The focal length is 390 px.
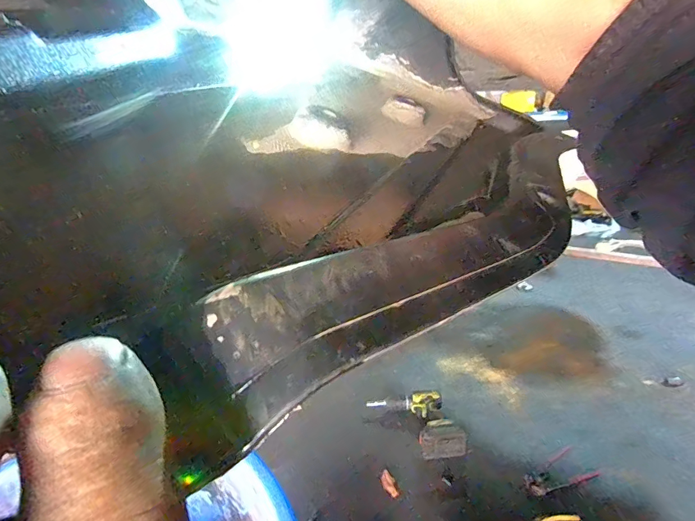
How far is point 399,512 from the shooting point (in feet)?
2.915

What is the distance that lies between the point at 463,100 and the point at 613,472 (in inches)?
41.93

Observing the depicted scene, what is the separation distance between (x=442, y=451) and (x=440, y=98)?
88.6 centimetres

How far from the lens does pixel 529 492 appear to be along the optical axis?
0.945 meters

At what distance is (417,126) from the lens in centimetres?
35.6

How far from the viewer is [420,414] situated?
115.9 centimetres

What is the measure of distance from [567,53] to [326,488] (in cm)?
95.2

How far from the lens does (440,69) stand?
1.467ft

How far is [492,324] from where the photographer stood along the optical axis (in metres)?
1.745

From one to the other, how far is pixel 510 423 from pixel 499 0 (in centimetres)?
126.4

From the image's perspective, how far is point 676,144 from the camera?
0.199m

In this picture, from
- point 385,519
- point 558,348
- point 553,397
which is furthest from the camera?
point 558,348

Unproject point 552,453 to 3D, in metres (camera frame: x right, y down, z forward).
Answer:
(0.574, 0.539, 1.103)

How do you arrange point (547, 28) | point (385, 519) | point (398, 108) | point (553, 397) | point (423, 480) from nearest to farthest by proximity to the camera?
1. point (547, 28)
2. point (398, 108)
3. point (385, 519)
4. point (423, 480)
5. point (553, 397)

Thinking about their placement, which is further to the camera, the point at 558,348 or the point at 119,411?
the point at 558,348

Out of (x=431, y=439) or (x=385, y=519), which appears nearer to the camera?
(x=385, y=519)

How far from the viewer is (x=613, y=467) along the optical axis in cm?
101.0

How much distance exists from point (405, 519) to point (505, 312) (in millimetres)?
1117

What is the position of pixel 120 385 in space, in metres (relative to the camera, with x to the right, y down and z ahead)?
(-0.039, 0.021, 0.067)

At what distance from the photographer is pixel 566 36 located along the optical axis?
0.229 metres

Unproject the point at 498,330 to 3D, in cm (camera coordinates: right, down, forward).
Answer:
(65.8, 30.4, 171.6)

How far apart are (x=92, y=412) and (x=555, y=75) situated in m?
0.285

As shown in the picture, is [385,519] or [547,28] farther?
[385,519]
